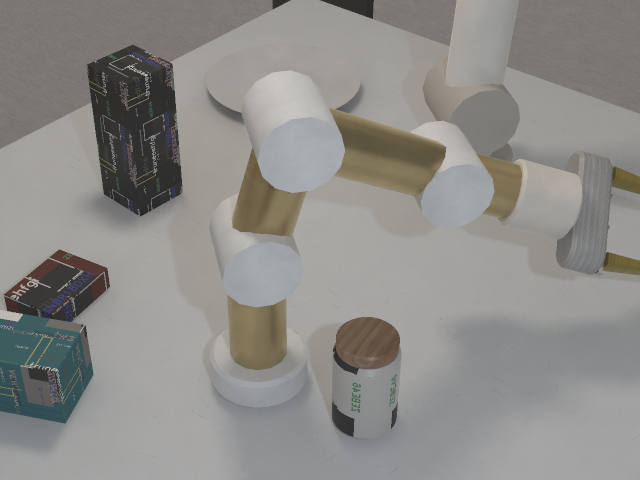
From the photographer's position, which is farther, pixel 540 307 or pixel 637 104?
pixel 637 104

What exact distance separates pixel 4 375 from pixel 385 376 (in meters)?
0.360

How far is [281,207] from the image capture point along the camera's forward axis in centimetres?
93.7

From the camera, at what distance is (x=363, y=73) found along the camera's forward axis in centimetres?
160.2

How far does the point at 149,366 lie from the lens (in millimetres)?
1101

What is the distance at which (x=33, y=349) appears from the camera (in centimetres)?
101.9

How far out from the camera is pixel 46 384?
1.008 meters

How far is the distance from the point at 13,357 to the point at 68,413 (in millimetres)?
79

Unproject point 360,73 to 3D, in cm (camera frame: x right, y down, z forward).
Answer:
(6.0, -24.9, 160.2)

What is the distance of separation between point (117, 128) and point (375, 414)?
1.576 feet

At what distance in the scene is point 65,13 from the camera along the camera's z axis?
12.716ft

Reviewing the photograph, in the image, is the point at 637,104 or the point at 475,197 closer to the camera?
the point at 475,197

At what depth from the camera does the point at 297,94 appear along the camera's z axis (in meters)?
0.903

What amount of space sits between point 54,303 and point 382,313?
1.152ft

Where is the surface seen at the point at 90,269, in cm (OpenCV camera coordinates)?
(-25.2, 3.2, 118.0)

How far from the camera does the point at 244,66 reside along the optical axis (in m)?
1.594

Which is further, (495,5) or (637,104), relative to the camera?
(637,104)

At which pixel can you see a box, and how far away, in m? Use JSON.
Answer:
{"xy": [136, 128], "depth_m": 1.238}
